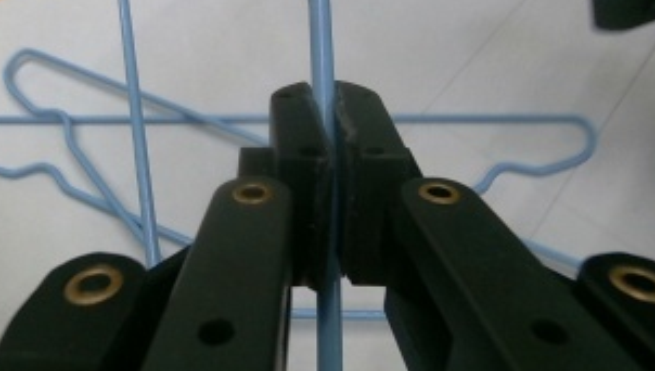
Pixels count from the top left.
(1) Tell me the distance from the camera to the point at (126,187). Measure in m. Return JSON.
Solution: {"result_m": 0.264}
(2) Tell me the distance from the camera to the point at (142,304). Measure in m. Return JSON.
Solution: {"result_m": 0.061}
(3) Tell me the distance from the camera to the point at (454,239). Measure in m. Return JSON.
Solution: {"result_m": 0.070}
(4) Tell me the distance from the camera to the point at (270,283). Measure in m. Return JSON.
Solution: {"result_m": 0.060}
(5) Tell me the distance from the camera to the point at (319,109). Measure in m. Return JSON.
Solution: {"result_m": 0.105}
